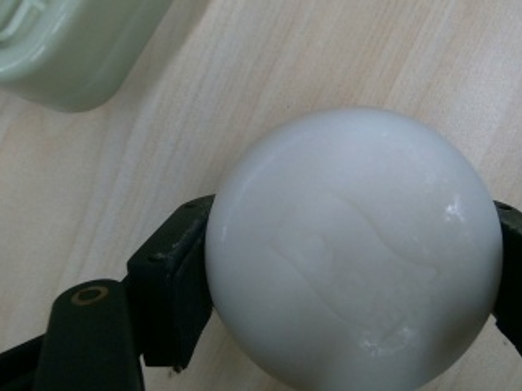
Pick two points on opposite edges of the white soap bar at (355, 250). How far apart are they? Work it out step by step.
True size ≈ 6.3 cm
Opposite edges: (206, 250), (501, 250)
Apparent size = 501 − 206 = 295 px
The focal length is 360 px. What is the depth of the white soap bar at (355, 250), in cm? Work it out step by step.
Depth = focal length × true size ÷ apparent size = 360 × 6.3 ÷ 295 = 7.7 cm
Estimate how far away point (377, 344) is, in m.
0.07
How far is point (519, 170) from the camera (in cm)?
12.7
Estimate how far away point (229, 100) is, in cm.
12.3
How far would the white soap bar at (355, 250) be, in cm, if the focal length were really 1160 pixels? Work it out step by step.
Depth = focal length × true size ÷ apparent size = 1160 × 6.3 ÷ 295 = 24.8 cm
